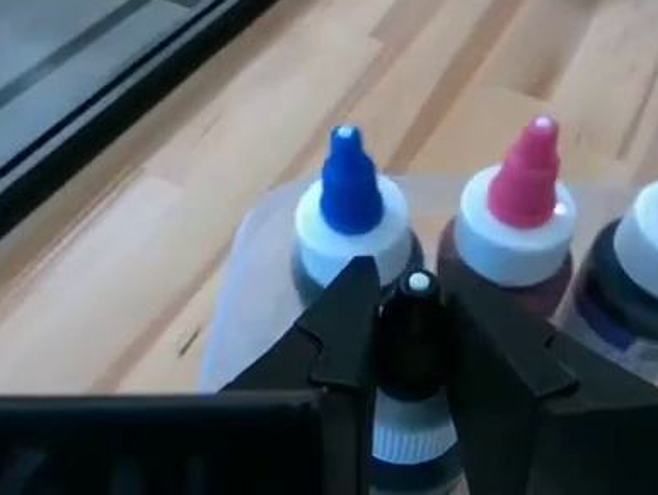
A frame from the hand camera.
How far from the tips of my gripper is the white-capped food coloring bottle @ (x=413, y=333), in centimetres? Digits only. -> 1.7
